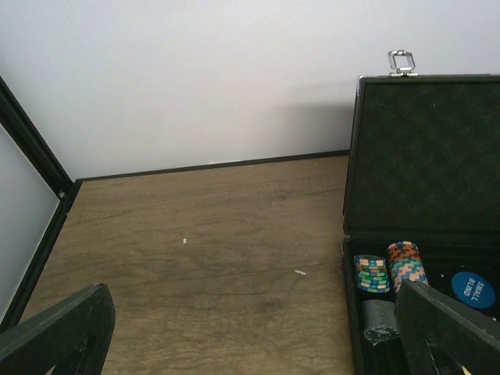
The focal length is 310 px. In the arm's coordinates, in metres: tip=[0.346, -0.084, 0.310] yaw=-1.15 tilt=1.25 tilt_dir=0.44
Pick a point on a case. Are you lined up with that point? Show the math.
Case: at (423, 185)
Spot straight below the gripper: below the image
Gap right in the image ≈ 0.201 m
Gap up in the image ≈ 0.236 m
Image right, in the arm's axes = (cos(yaw), sin(yaw)) = (cos(-1.15), sin(-1.15)) = (0.408, -0.913)
Image up, in the arm's axes = (-sin(yaw), cos(yaw)) = (0.913, 0.408)
Move = gap right * image right + gap up * image up = 0.201 * (0.408, -0.913) + 0.236 * (0.913, 0.408) = (0.297, -0.087) m
New position = tip + move = (0.346, -0.084) + (0.297, -0.087) = (0.643, -0.171) m
Distance to move = sqrt(0.297^2 + (-0.087)^2) = 0.309 m
Lined up (within 0.02 m)? 0.309 >= 0.02, so no
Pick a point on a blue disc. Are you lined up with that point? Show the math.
Blue disc: at (473, 289)
Spot straight below the gripper: below the image
Gap right in the image ≈ 0.256 m
Gap up in the image ≈ 0.144 m
Image right, in the arm's axes = (cos(yaw), sin(yaw)) = (cos(-1.15), sin(-1.15)) = (0.408, -0.913)
Image up, in the arm's axes = (-sin(yaw), cos(yaw)) = (0.913, 0.408)
Move = gap right * image right + gap up * image up = 0.256 * (0.408, -0.913) + 0.144 * (0.913, 0.408) = (0.236, -0.175) m
New position = tip + move = (0.346, -0.084) + (0.236, -0.175) = (0.582, -0.259) m
Distance to move = sqrt(0.236^2 + (-0.175)^2) = 0.294 m
Lined up (within 0.02 m)? 0.294 >= 0.02, so no
